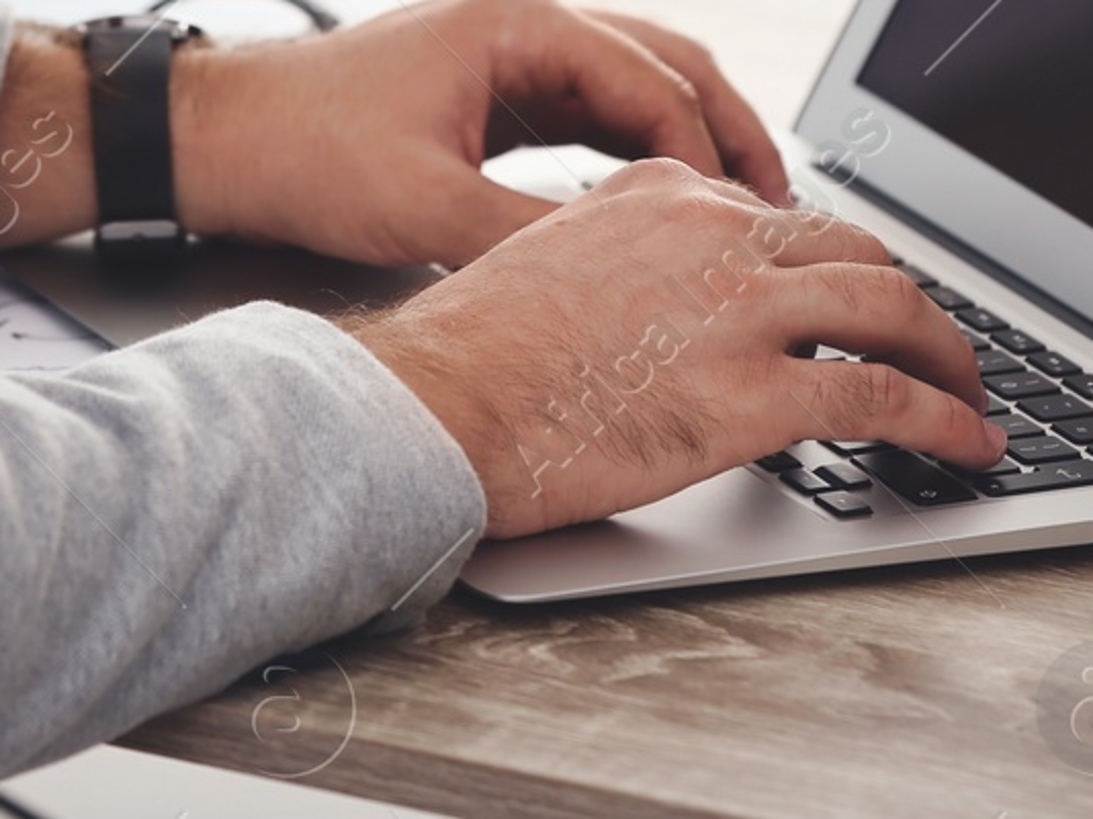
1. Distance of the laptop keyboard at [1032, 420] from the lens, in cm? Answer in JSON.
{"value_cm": 85.7}
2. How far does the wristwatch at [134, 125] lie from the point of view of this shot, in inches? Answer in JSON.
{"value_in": 39.2}
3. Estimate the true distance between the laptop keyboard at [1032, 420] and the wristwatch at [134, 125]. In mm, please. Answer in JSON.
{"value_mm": 293}
